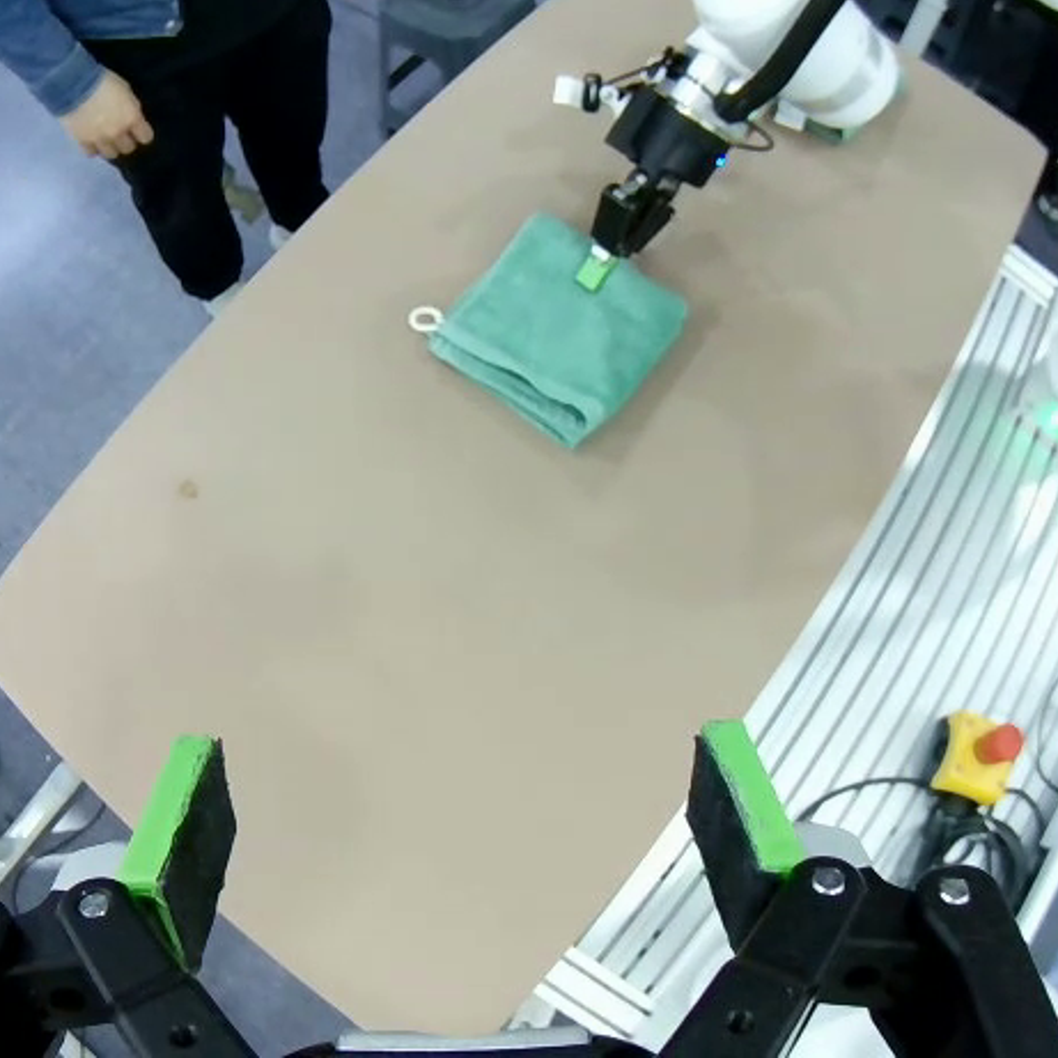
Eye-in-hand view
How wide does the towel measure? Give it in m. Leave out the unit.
0.172
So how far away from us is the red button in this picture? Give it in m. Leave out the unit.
0.646
